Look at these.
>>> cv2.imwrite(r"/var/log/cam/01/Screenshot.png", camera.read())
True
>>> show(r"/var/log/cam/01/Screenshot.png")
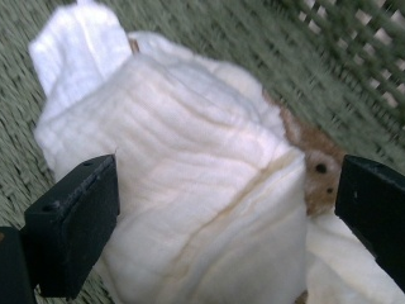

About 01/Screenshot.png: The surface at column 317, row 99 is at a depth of 14.1 centimetres.
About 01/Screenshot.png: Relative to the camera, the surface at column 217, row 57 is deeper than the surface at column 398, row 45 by 4.0 centimetres.
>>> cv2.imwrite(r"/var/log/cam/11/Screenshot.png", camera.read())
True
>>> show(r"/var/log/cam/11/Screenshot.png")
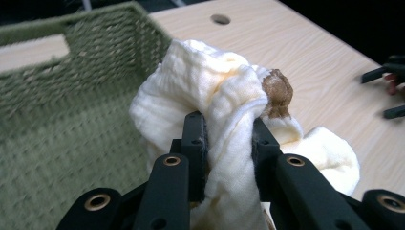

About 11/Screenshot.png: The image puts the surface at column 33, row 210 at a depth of 21.7 centimetres.
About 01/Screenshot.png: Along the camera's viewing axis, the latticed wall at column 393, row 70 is 11.6 centimetres out.
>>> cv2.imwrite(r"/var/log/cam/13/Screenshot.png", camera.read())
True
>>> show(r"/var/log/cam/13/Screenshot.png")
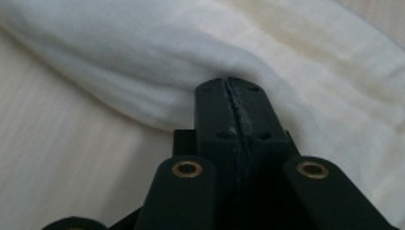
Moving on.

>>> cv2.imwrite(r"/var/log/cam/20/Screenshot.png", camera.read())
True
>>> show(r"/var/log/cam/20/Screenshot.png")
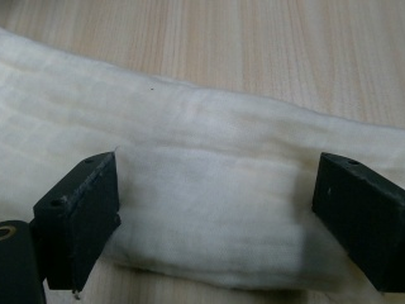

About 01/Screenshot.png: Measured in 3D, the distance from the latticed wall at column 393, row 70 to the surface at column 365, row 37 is 1.8 centimetres.
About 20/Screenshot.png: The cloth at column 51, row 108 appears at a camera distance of 12.1 centimetres.
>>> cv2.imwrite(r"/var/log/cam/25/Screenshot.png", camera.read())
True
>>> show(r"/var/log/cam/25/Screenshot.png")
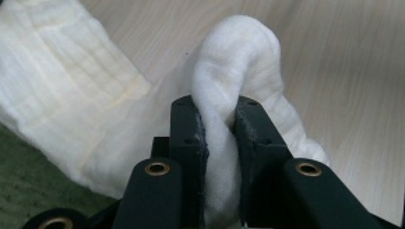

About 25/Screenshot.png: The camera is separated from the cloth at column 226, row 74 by 11.1 centimetres.
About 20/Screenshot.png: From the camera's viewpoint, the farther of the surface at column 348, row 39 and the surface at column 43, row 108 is the surface at column 348, row 39.
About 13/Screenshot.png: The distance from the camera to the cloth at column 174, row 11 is 10.7 centimetres.
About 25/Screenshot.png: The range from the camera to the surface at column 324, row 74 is 36.2 centimetres.
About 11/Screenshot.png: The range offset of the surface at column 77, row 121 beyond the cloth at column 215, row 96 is 18.5 centimetres.
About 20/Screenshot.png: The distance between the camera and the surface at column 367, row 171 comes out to 7.9 centimetres.
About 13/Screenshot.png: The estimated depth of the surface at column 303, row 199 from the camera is 6.5 centimetres.
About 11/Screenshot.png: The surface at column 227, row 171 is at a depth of 7.7 centimetres.
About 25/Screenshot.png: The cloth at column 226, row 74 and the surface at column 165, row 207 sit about 6.3 centimetres from each other.
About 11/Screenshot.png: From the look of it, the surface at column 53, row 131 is 26.9 centimetres from the camera.
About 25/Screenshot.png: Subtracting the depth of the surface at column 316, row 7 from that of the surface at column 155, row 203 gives -35.7 centimetres.
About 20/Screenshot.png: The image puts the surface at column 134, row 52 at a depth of 13.5 centimetres.
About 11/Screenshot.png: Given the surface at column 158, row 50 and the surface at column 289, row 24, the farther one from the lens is the surface at column 289, row 24.
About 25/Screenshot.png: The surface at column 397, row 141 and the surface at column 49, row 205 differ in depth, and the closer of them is the surface at column 49, row 205.
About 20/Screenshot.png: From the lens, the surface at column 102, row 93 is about 12.5 centimetres away.
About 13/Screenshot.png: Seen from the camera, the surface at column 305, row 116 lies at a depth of 10.3 centimetres.
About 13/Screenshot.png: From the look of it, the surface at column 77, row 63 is 9.6 centimetres from the camera.
